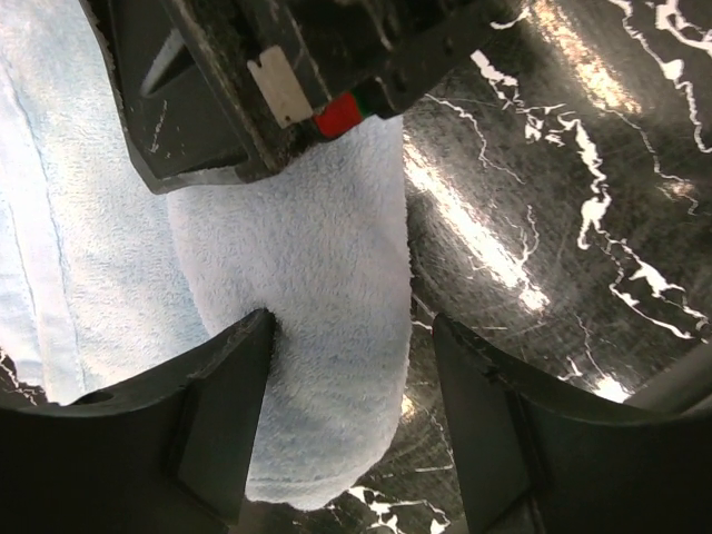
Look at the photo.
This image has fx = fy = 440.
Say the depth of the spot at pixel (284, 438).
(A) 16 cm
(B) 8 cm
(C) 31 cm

(A)

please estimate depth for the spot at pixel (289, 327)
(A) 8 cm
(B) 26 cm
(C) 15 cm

(C)

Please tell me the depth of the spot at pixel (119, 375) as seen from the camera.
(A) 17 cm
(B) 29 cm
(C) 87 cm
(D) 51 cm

(A)

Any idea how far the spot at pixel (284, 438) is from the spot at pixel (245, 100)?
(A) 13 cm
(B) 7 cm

(A)

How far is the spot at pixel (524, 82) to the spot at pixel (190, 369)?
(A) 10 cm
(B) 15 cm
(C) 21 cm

(B)

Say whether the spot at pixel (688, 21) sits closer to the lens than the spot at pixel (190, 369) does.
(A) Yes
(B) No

(B)

